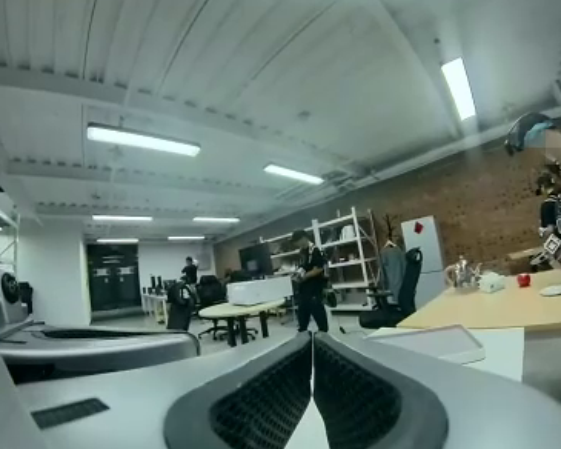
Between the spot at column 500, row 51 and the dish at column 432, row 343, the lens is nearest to the dish at column 432, row 343.
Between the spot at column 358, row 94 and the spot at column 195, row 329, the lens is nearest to the spot at column 358, row 94.
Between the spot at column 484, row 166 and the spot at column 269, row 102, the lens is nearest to the spot at column 269, row 102.
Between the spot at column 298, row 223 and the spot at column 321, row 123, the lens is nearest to the spot at column 321, row 123.
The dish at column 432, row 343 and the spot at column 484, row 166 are 3.67m apart.
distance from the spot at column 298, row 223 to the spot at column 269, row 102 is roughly 3.77m
